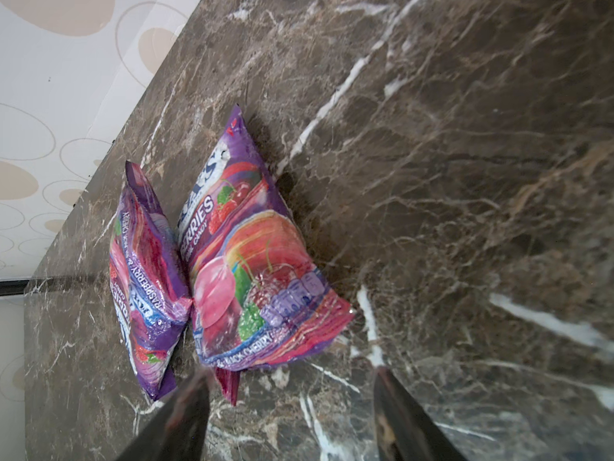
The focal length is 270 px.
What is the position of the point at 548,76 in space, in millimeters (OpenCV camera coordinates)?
(91, -55, 108)

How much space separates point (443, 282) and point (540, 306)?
0.032m

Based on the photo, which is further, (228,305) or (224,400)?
(224,400)

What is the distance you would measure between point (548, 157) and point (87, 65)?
1.413 ft

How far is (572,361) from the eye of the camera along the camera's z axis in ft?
0.327

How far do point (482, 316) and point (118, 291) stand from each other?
26.6 cm

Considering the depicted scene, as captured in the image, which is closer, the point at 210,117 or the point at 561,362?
the point at 561,362

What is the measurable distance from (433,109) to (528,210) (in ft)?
0.185

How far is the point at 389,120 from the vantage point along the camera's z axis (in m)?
0.140

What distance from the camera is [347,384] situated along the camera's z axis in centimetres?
14.5

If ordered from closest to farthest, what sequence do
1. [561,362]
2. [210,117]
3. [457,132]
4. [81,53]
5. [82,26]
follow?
[561,362] < [457,132] < [210,117] < [82,26] < [81,53]

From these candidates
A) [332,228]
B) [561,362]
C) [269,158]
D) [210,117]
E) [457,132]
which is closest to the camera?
[561,362]

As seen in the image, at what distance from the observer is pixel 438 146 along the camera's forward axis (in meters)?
0.127

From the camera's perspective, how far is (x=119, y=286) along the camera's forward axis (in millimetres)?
223

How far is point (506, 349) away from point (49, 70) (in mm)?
470

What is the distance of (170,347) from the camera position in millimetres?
202

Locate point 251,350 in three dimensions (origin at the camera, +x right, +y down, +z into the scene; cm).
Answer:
(-3.0, 6.1, 14.2)

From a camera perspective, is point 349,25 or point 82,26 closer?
point 349,25

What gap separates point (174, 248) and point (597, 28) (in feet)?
0.741

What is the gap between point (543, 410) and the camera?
10.3 centimetres

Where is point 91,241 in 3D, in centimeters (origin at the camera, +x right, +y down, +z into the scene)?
(-32.3, 1.6, 37.7)

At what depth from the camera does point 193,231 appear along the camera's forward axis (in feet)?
0.566

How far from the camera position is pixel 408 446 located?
0.065 meters
